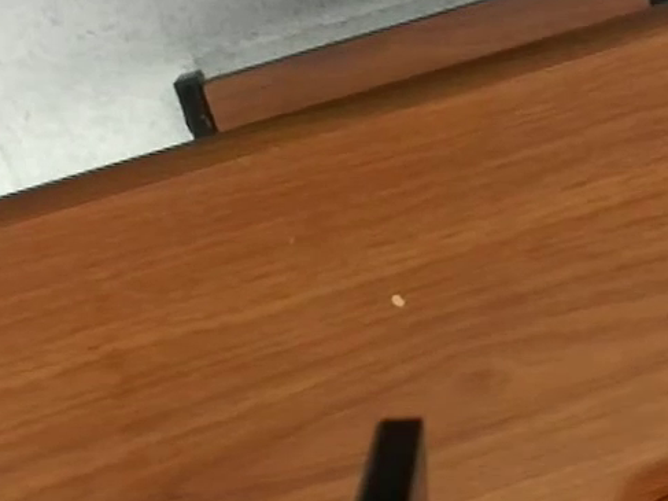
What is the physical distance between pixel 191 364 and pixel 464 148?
0.448ft

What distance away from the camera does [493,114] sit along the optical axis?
38.6 centimetres

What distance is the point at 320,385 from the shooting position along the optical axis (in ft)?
1.374

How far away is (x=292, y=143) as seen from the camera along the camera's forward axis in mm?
387

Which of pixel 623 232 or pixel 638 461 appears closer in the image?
pixel 623 232

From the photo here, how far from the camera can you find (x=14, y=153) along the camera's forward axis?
3.654 feet

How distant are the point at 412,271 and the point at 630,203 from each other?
0.093 meters

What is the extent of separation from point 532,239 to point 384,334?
72 mm

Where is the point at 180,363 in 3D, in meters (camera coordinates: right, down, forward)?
(-0.059, 0.045, 0.411)

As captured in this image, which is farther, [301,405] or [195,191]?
[301,405]

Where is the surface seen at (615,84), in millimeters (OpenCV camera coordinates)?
(108, -65, 384)

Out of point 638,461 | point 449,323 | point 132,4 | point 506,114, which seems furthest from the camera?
point 132,4

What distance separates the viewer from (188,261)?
39.8 cm

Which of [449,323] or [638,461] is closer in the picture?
[449,323]

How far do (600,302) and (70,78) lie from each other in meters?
0.795

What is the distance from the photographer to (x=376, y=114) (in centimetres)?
38.6

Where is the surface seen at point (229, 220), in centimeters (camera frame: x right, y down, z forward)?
(-3.7, -1.1, 39.5)

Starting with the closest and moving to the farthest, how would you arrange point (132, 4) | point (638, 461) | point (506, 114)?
1. point (506, 114)
2. point (638, 461)
3. point (132, 4)

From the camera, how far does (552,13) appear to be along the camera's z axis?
37.79 inches

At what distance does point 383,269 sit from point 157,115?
2.434 ft

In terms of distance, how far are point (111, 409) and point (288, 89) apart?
24.00 inches

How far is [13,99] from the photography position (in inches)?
43.26

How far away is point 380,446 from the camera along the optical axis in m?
0.142
